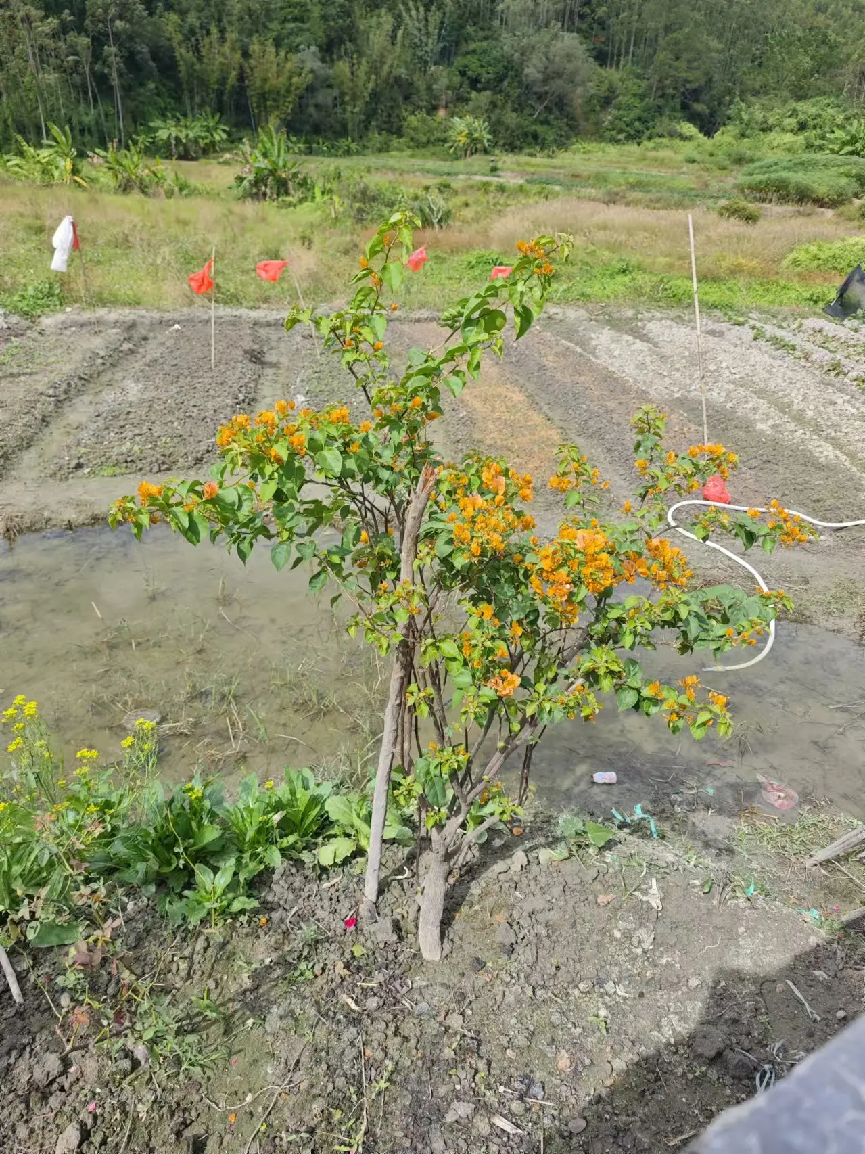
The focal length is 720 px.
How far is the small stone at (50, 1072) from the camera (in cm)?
197.5
